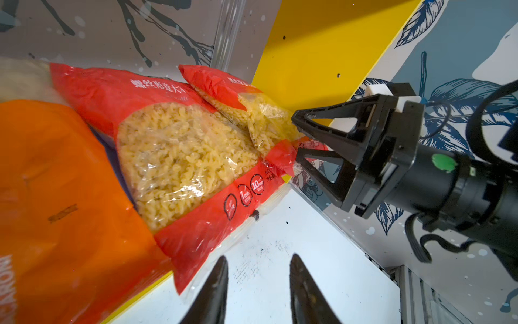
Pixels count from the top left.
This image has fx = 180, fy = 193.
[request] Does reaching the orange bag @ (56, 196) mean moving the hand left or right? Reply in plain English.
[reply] That's left.
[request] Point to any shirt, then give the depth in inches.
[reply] This photo doesn't show any shirt.
